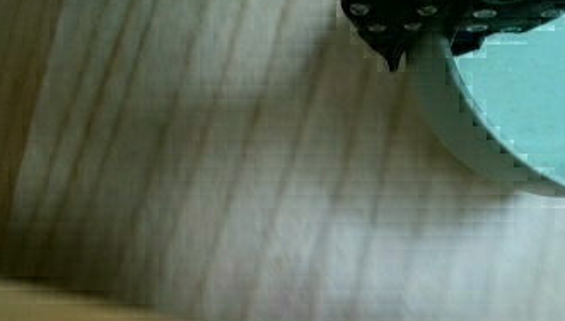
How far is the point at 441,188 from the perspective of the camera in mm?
231

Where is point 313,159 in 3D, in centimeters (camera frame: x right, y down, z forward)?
(1.4, 0.0, 23.3)

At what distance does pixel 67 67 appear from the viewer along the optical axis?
235 millimetres

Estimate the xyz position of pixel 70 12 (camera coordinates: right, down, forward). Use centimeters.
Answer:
(-9.3, -6.5, 23.7)

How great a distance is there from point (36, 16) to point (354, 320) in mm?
182

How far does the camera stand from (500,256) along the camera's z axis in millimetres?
227

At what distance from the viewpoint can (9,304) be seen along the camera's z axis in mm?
129

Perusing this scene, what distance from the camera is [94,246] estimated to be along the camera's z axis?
22.6 cm

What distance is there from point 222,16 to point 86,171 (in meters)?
0.09

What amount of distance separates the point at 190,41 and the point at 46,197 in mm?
90

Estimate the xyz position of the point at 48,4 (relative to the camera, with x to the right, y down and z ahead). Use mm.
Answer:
(-98, -65, 227)

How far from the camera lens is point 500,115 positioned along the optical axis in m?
0.20

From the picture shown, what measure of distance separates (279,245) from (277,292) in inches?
0.79

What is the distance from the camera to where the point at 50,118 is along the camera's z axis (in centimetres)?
23.2

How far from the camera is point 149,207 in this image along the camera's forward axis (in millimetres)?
229

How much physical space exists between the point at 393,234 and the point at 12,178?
0.16m

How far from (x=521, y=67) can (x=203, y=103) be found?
0.13 m

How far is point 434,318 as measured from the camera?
224 mm
